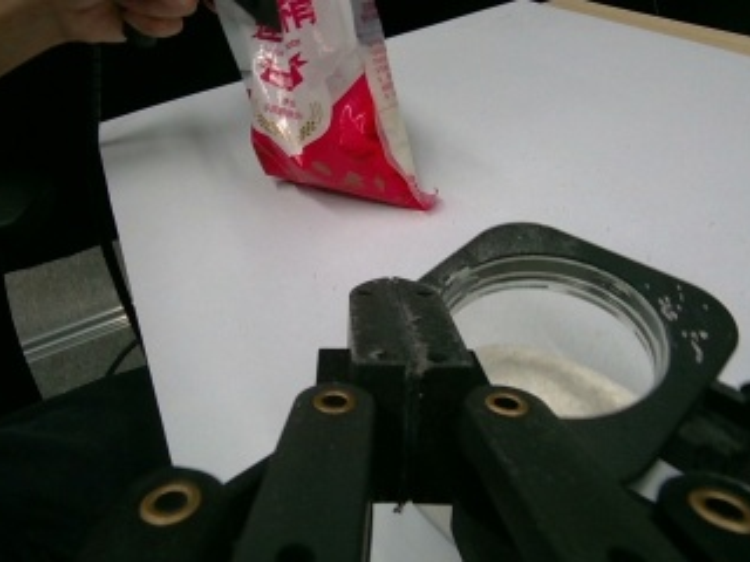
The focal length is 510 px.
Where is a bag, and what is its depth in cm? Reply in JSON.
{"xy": [326, 132], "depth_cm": 29.5}
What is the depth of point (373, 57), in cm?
28.9
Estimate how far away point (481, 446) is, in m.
0.066
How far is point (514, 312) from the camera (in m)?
0.241
